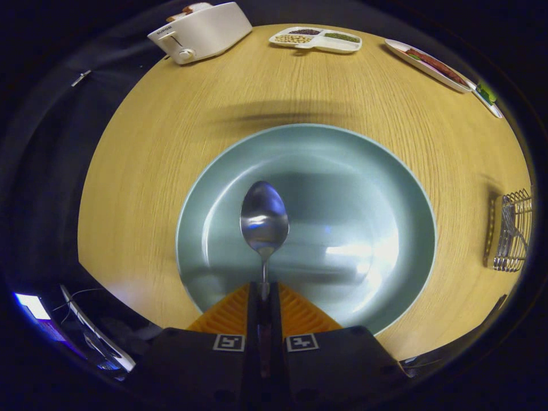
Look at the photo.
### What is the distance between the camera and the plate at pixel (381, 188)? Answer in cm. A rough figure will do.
It's about 13 cm away.

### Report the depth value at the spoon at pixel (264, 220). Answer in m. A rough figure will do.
That's 0.13 m.

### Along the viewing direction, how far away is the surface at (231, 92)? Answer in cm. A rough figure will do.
I'd say 19 cm.

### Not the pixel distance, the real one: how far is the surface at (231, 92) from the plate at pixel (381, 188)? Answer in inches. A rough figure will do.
8 in

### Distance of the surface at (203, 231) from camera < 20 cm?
Yep.

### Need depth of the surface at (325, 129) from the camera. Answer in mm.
Maybe 123 mm.

